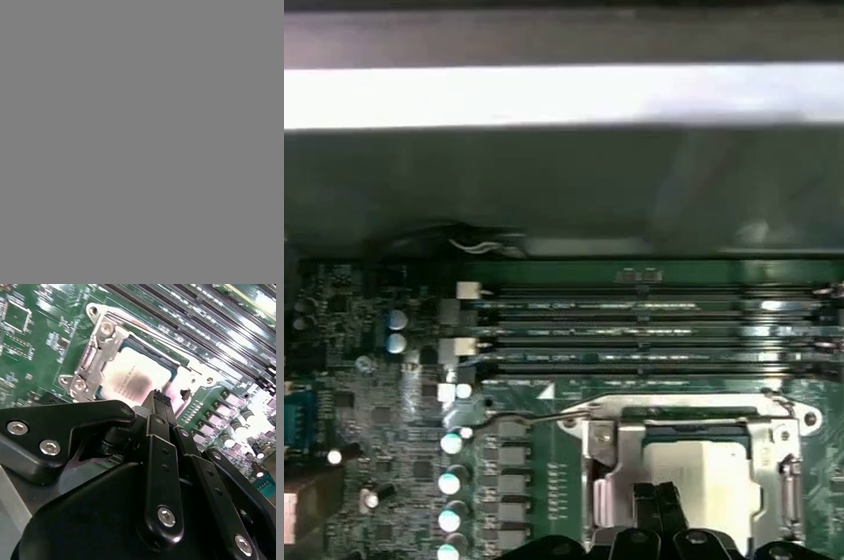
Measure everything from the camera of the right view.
- the cover at (606, 448) observed depth: 0.17 m
- the cpu at (718, 461) observed depth: 0.17 m
- the surface at (605, 36) observed depth: 0.04 m
